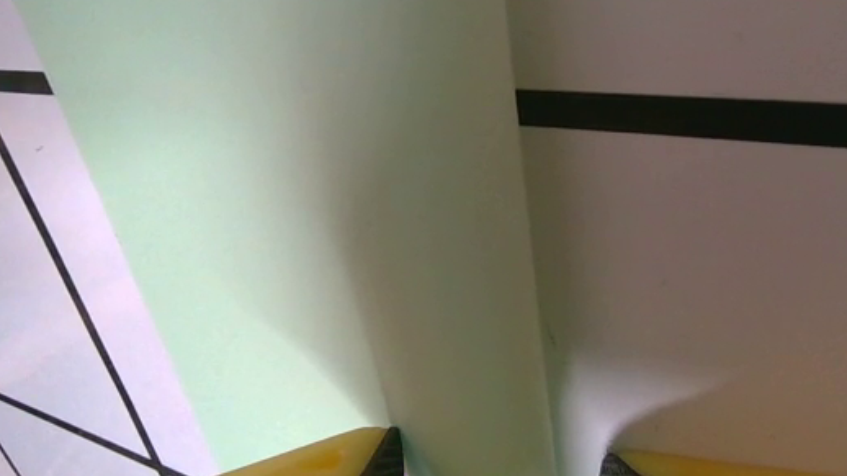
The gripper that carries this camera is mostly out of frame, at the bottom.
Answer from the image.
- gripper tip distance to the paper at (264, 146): 5.5 centimeters.
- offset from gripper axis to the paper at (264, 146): 3.1 centimeters to the left, 4.5 centimeters up.
